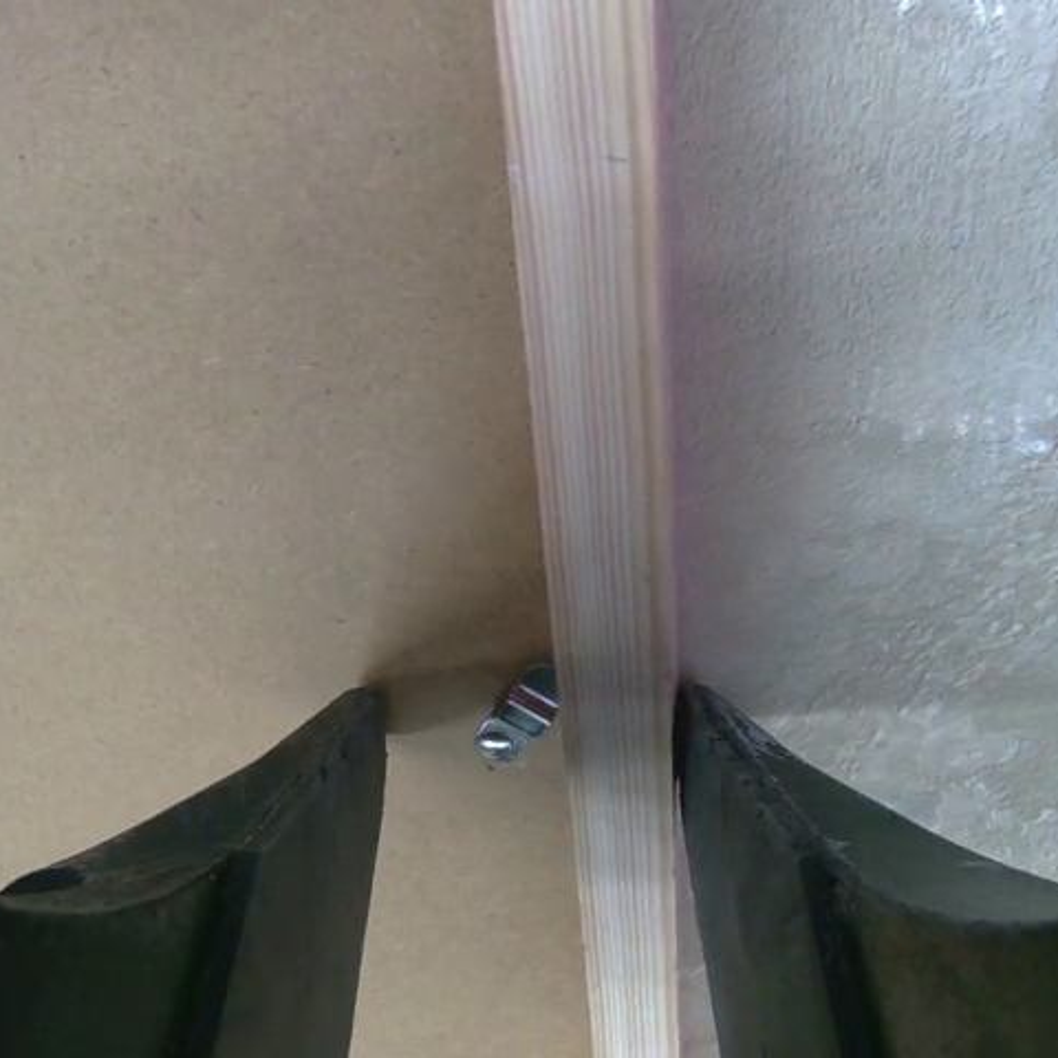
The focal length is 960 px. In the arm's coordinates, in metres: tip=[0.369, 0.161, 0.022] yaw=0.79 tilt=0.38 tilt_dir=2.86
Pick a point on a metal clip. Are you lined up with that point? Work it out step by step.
Metal clip: at (523, 715)
Going straight down, the gripper lands at: (537, 694)
Error right in the picture ≈ -0.002 m
Error up in the picture ≈ -0.005 m
Picture right, in the arm's axes = (cos(yaw), sin(yaw)) = (cos(0.79), sin(0.79)) = (0.704, 0.710)
Picture up, in the arm's axes = (-sin(yaw), cos(yaw)) = (-0.710, 0.704)
Move = error right × picture right + error up × picture up = -0.002 × (0.704, 0.710) + (-0.005) × (-0.710, 0.704) = (0.002, -0.005) m
New position = tip + move = (0.369, 0.161) + (0.002, -0.005) = (0.371, 0.156) m
Length of the move = √(0.002² + (-0.005)²) = 0.005 m
Lined up (within 0.02 m)? 0.005 < 0.02, so yes
